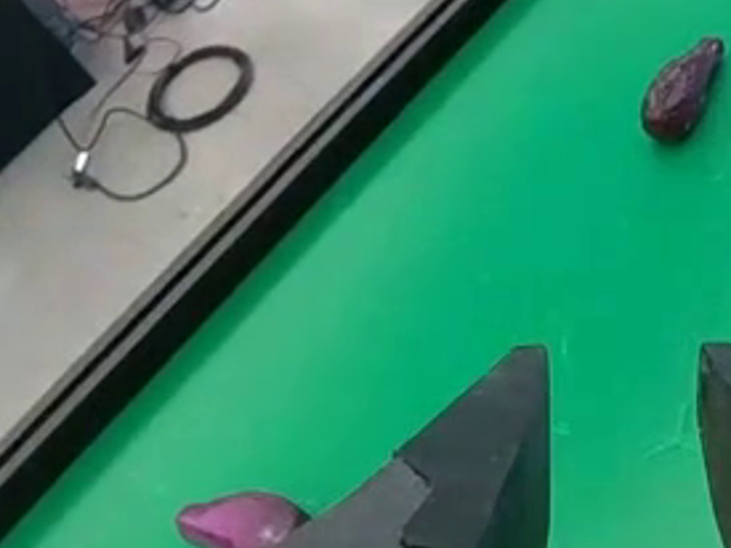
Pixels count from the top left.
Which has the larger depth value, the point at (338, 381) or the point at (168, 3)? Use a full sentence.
Of the pair the point at (338, 381) and the point at (168, 3), the one farther out is the point at (168, 3).
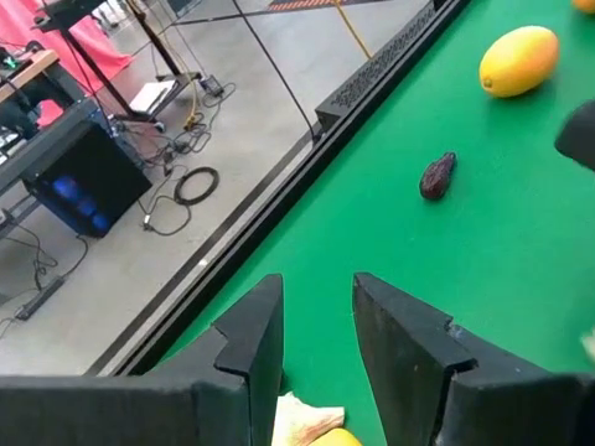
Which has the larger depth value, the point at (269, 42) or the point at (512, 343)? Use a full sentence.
Of the pair the point at (269, 42) and the point at (512, 343), the one farther out is the point at (269, 42).
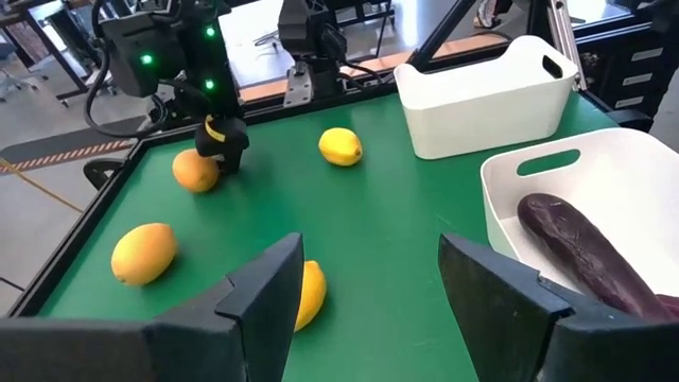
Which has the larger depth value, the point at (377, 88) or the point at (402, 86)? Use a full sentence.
Of the pair the point at (377, 88) and the point at (402, 86), the one farther out is the point at (377, 88).
